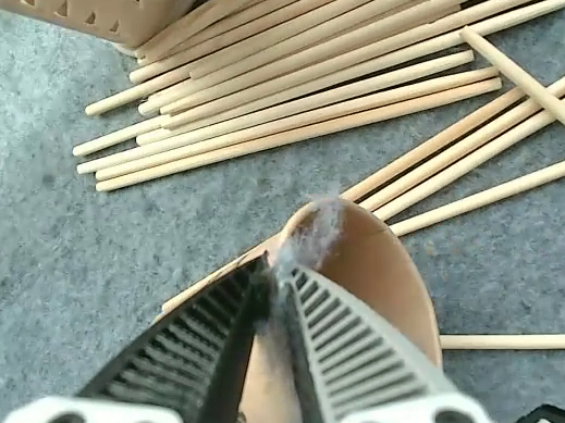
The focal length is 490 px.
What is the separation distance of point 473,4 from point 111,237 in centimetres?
20.1

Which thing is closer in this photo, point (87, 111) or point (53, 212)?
point (87, 111)

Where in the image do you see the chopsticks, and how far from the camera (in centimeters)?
(320, 73), 21.0 centimeters

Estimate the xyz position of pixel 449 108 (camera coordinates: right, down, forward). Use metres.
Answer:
(0.069, -0.043, 0.203)

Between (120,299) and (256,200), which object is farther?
(120,299)

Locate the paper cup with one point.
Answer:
[379, 265]

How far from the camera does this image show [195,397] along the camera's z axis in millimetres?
84

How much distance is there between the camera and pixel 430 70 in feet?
0.651

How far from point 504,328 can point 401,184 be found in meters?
0.075

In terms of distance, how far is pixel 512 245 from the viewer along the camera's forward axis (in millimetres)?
204

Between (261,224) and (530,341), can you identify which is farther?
(261,224)

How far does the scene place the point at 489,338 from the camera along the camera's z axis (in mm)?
207

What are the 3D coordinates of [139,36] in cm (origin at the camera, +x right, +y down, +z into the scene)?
(-6.5, -7.9, 22.1)

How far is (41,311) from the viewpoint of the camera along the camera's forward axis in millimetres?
277

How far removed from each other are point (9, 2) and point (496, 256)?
202 millimetres

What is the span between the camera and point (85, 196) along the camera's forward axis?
0.850ft

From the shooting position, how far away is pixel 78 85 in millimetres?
251

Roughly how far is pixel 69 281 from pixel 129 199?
0.060m

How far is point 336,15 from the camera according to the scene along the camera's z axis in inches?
7.98
